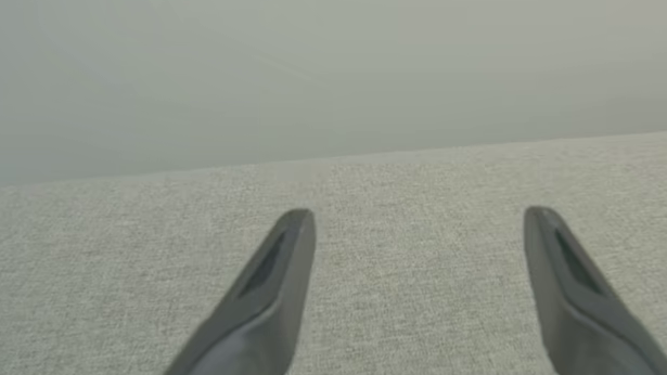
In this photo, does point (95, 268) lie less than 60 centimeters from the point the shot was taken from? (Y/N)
Y.
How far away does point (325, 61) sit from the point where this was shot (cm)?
52.8 centimeters.
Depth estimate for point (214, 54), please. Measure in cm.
52.4 centimeters.
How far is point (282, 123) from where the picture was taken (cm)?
56.3 centimeters.
